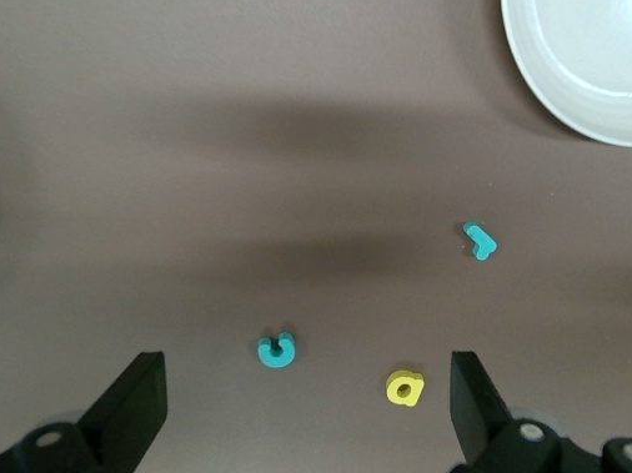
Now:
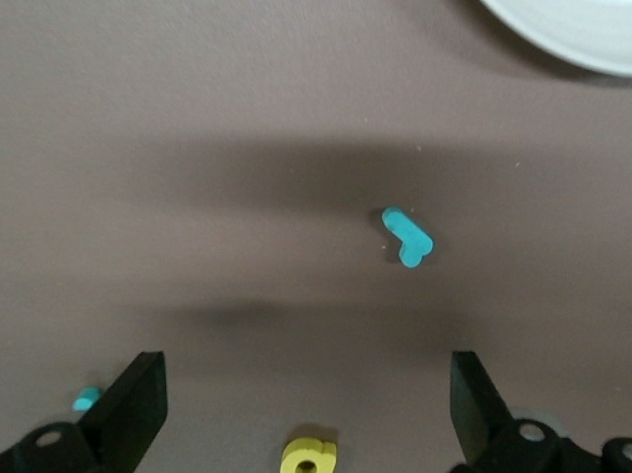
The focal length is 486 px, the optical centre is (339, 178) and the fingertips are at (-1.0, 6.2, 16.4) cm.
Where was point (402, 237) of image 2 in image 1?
[476, 241]
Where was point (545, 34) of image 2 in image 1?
[561, 110]
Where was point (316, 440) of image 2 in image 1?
[410, 371]
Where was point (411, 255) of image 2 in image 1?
[482, 252]
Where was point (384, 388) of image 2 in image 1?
[456, 337]
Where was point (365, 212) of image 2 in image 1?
[452, 224]
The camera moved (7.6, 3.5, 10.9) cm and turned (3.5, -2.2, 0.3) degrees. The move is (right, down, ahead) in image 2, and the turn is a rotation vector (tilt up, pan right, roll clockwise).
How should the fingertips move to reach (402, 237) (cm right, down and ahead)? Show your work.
Match in image 1: (476, 241)
Lens distortion: small
Without the rotation = (476, 241) rotated by (-3.5, 2.2, -0.3) degrees = (498, 272)
Disparity in x = 498 - 402 = 96 px
Pixels from centre = 498 - 339 = 159 px
Depth = (focal length * move right - pixels from centre * move ahead) / disparity = (486 * 7.6 - 159 * 10.9) / 96 = (3693.6 - 1733.1) / 96 = 1960.5 / 96 = 20.4 cm
Right of the camera = (x - centre x) * depth / focal length = (402 - 339) * 20.4 / 486 = 2.6 cm
Down from the camera = (y - centre y) * depth / focal length = (237 - 178) * 20.4 / 486 = 2.5 cm
From the fingertips = (right, down, depth) - fingertips = (2.6, 2.5, 20.4) - (-1.0, 6.2, 16.4) = (3.6, -3.7, 4.0) cm
Between the fingers? no
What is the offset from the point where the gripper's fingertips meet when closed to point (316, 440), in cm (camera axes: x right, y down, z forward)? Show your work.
Match in image 1: (410, 371)
Lens distortion: small
Without the rotation = (410, 371) rotated by (-3.5, 2.2, -0.3) degrees = (432, 407)
Disparity in x = 432 - 316 = 116 px
Pixels from centre = 432 - 339 = 93 px
Depth = (focal length * move right - pixels from centre * move ahead) / disparity = (486 * 7.6 - 93 * 10.9) / 116 = (3693.6 - 1013.7) / 116 = 2679.9 / 116 = 23.1 cm
Right of the camera = (x - centre x) * depth / focal length = (316 - 339) * 23.1 / 486 = -1.1 cm
Down from the camera = (y - centre y) * depth / focal length = (440 - 178) * 23.1 / 486 = 12.5 cm
From the fingertips = (right, down, depth) - fingertips = (-1.1, 12.5, 23.1) - (-1.0, 6.2, 16.4) = (-0.1, 6.3, 6.7) cm
Between the fingers? no
